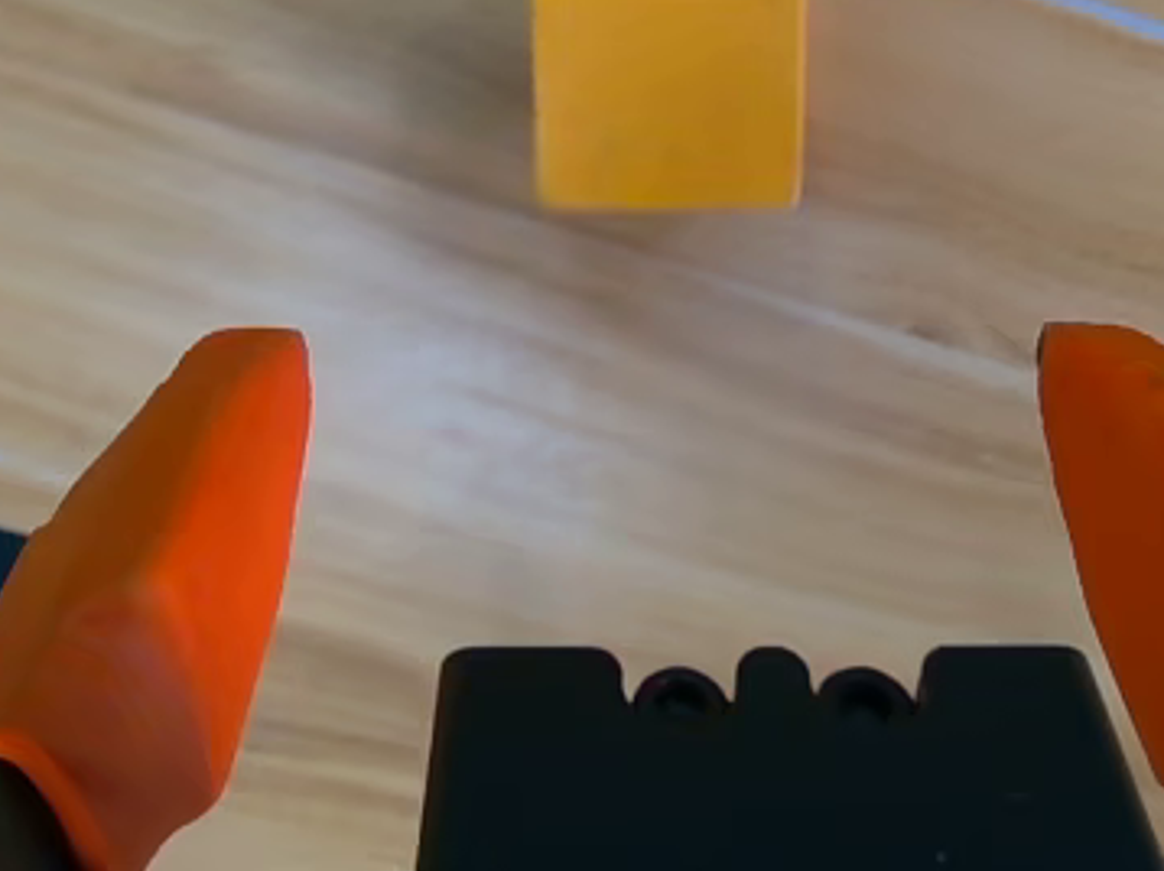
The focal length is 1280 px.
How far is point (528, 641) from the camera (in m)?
0.254
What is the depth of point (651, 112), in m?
0.190
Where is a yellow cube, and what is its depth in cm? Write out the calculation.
Location: (668, 47)
Edge pixels: (538, 79), (801, 79)
Size in pixels = 801 - 538 = 263 px
True size ≈ 3.9 cm
Distance = focal length · true size / size in pixels = 1280 · 3.9 / 263 = 19.0 cm
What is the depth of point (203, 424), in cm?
11.4
